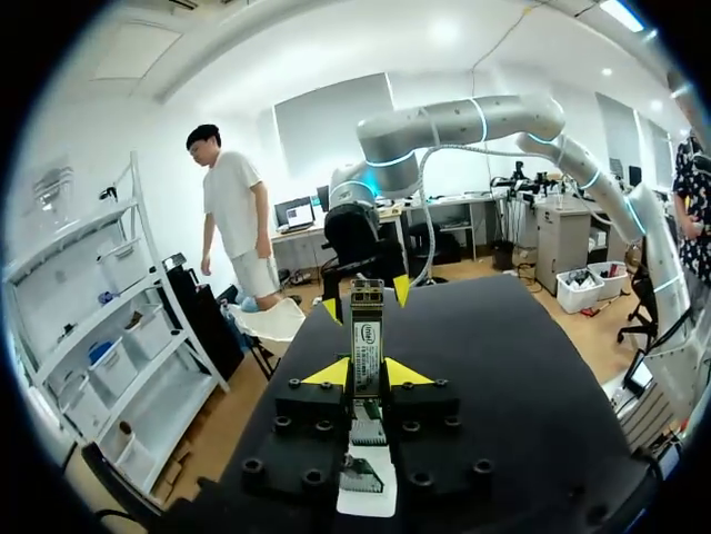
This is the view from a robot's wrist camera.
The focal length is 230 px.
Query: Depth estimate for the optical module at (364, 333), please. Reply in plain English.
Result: Close to 0.102 meters.
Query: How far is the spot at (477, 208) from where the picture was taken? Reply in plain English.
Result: 2.545 meters.
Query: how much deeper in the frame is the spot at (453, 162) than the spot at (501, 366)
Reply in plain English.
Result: The spot at (453, 162) is farther by 2.172 meters.
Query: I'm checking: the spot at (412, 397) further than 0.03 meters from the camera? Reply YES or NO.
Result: YES
